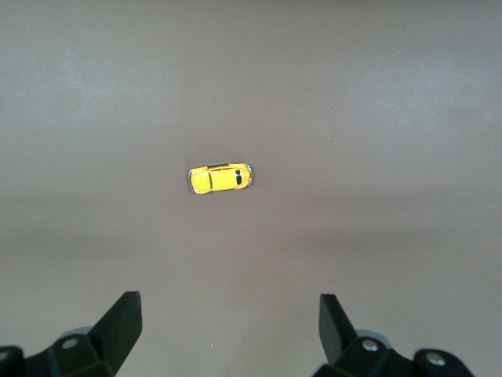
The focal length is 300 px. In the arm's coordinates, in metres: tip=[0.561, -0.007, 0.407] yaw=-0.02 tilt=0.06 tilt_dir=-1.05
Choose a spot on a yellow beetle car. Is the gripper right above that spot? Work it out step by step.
Yellow beetle car: pixel (206, 180)
Going straight down, the gripper lands at: (238, 187)
Gap right in the picture: about -0.054 m
Gap up in the picture: about 0.015 m
Picture right, in the arm's axes = (cos(yaw), sin(yaw)) = (cos(-0.02), sin(-0.02)) = (1.000, -0.020)
Picture up, in the arm's axes = (-sin(yaw), cos(yaw)) = (0.020, 1.000)
Move = gap right * picture right + gap up * picture up = -0.054 * (1.000, -0.020) + 0.015 * (0.020, 1.000) = (-0.054, 0.016) m
Goal = tip + move = (0.561, -0.007) + (-0.054, 0.016) = (0.507, 0.009) m
Distance to move = sqrt((-0.054)^2 + 0.016^2) = 0.056 m
Lined up (within 0.02 m)? 0.056 >= 0.02, so no
